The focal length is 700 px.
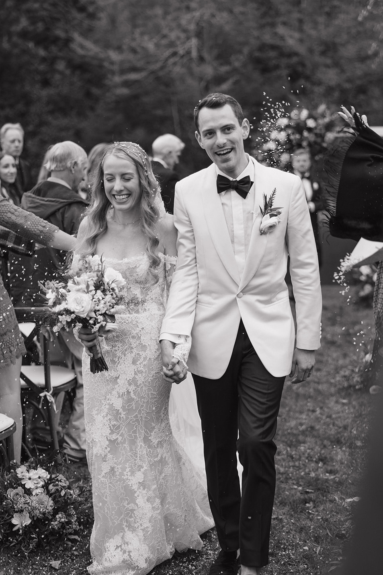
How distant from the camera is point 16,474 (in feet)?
13.7

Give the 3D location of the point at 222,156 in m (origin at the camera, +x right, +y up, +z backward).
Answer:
(0.15, 0.65, -3.48)

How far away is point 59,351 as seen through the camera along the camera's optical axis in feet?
18.1

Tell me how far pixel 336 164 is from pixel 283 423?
312 cm

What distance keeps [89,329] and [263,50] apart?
1577 centimetres

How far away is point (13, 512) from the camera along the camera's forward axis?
4.03 meters

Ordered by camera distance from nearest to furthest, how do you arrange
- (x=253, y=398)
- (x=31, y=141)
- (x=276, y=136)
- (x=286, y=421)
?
(x=253, y=398) → (x=276, y=136) → (x=286, y=421) → (x=31, y=141)

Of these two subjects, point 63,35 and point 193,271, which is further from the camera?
point 63,35

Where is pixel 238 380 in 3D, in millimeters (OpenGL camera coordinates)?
(236, -463, -3480)

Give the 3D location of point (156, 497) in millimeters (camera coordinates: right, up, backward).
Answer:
(-185, -1125, -3742)

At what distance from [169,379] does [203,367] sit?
0.18 m

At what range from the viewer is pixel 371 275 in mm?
9633

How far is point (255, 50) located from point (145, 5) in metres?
2.98

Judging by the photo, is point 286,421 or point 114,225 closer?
point 114,225

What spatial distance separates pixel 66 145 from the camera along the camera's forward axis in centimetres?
563

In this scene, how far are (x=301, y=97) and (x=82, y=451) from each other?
13129mm

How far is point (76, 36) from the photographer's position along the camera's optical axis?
16611 millimetres

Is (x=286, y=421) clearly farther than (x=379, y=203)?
Yes

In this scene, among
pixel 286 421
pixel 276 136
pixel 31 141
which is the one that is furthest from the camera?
pixel 31 141

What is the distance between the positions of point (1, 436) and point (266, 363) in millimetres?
1610

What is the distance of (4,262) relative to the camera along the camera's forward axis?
4761 millimetres

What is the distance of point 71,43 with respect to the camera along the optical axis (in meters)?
17.1

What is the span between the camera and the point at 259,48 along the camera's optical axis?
58.0 ft
